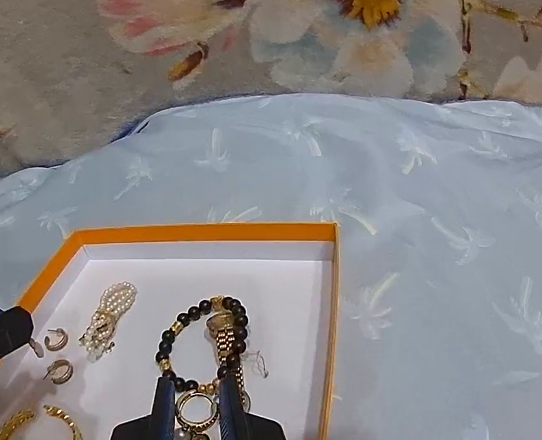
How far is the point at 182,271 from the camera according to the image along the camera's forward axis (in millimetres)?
281

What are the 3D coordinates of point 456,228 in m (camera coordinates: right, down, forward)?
(0.142, 0.001, 0.276)

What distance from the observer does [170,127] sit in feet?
1.319

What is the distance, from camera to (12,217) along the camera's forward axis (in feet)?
1.190

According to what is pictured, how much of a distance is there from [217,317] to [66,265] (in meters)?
0.142

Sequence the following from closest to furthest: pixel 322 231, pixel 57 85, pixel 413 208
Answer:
1. pixel 322 231
2. pixel 413 208
3. pixel 57 85

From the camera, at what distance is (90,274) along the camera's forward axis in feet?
0.952

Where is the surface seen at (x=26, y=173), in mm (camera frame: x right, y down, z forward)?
(-309, -73, 438)

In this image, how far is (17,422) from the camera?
17.5cm

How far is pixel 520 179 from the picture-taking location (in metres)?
0.296

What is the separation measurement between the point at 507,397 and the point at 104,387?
0.232 metres

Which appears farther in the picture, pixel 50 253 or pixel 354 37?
pixel 354 37

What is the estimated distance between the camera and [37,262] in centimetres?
30.6

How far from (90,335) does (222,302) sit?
0.300ft

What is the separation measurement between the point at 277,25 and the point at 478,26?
0.695 feet

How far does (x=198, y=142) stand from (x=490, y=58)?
336mm

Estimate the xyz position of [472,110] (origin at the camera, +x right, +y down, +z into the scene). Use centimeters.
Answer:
(22.5, -12.8, 38.4)

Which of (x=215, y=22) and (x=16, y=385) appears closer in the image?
(x=16, y=385)

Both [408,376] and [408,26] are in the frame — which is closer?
[408,376]

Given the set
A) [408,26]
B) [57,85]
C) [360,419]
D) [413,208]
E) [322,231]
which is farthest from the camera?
[57,85]

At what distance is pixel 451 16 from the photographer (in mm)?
333

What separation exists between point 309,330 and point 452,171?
19.6cm

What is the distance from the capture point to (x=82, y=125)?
436 millimetres
